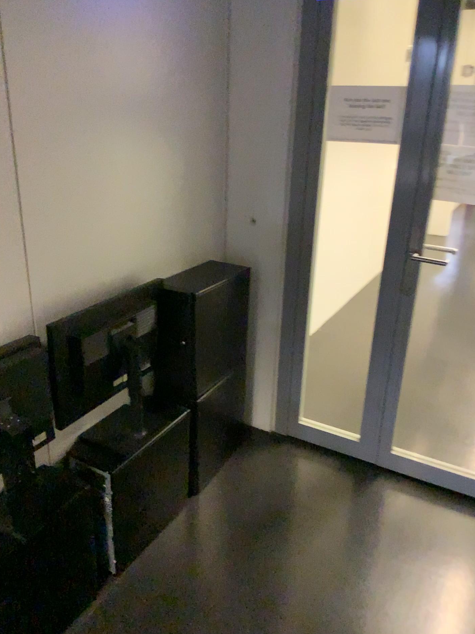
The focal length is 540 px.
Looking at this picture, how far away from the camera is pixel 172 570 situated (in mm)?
1952

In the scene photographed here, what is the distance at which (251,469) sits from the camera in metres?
2.52

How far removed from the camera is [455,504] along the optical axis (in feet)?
7.73

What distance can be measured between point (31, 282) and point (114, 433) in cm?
64

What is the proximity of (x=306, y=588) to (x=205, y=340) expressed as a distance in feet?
3.30

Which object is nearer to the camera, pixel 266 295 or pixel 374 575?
pixel 374 575

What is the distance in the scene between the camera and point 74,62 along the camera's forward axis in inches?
60.6

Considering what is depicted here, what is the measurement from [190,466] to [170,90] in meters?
1.47

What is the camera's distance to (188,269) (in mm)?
2335

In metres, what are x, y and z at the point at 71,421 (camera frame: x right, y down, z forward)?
(-0.56, 0.35, 1.82)

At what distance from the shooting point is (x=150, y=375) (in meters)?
1.96

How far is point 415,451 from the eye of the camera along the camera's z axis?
2.58 m

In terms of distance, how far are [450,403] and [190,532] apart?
177 centimetres

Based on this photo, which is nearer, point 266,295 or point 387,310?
point 387,310

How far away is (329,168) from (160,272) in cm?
197

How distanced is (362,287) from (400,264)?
2.73 meters

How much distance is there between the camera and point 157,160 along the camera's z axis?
1982mm

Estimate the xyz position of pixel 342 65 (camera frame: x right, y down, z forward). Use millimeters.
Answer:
(730, -1757, 3726)

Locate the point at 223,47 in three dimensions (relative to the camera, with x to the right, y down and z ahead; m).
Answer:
(-0.06, -1.13, 2.24)

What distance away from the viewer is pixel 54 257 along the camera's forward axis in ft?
5.37

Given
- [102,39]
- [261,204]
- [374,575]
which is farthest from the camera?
[261,204]

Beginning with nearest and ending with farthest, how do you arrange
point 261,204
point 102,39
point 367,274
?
point 102,39 → point 261,204 → point 367,274
